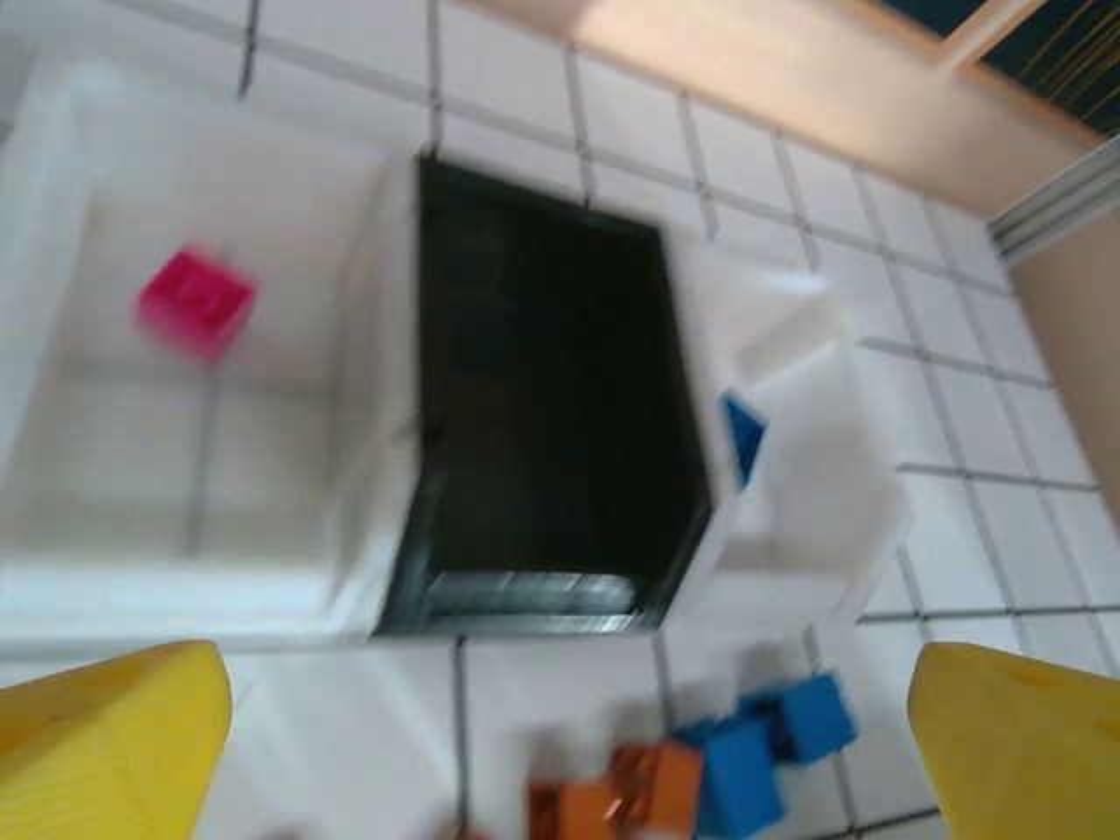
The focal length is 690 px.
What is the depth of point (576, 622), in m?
0.28
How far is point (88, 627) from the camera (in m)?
0.20
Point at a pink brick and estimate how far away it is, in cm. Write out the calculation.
Location: (196, 305)
Endpoints: (173, 344), (217, 263)
Size in the image = √((217 − 173)² + (344 − 263)²) = 92 px
Physical size ≈ 3.6 cm
Distance from the camera = focal length × physical size ÷ size in the image = 690 × 3.6 ÷ 92 = 27.0 cm
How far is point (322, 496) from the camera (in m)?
0.28
